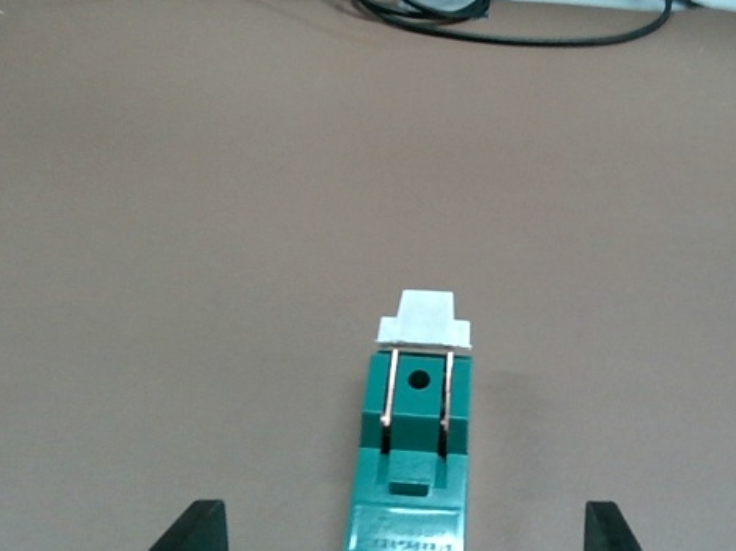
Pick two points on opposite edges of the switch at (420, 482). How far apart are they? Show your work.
Physical span ≈ 4.2 cm
Edges: (355, 478), (467, 485)
Span in pixels = √((467 - 355)² + (485 - 478)²) = 112 px
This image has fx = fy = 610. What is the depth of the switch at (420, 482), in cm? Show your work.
Distance from the camera = focal length × physical span / span in pixels = 610 × 4.2 / 112 = 22.9 cm
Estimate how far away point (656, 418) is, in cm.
28.5
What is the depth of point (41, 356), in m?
0.289
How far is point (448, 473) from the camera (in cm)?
23.1
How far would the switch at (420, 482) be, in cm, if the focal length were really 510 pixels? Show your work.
Distance from the camera = focal length × physical span / span in pixels = 510 × 4.2 / 112 = 19.1 cm
